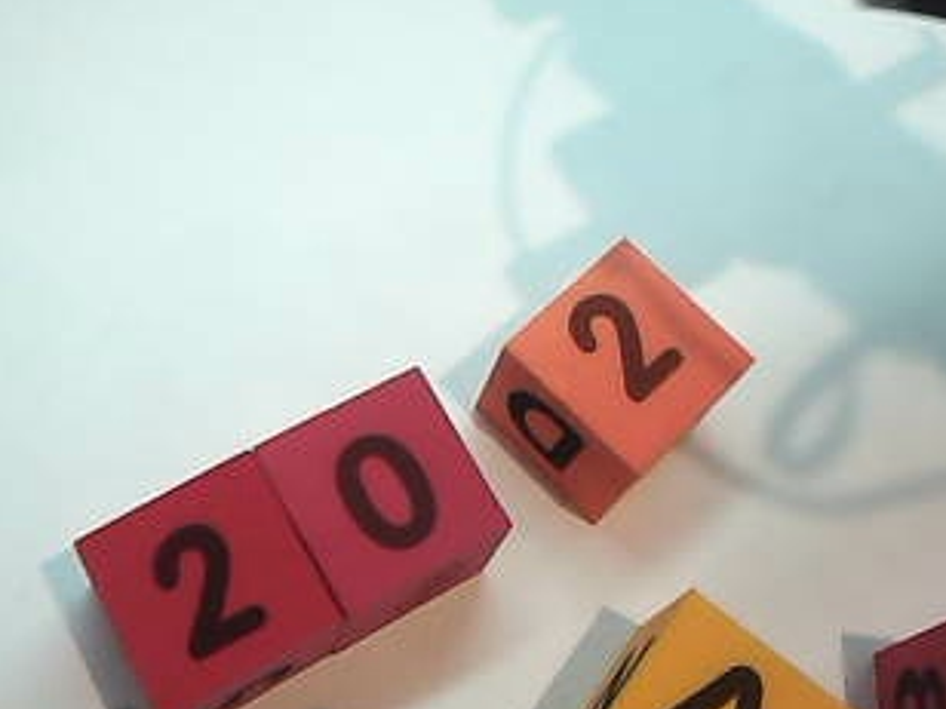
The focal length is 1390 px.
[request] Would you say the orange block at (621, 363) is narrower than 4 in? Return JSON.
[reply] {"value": true}
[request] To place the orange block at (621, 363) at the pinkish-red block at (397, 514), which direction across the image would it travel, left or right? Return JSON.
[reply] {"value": "left"}
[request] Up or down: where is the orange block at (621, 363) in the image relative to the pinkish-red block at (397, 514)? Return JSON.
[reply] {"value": "up"}
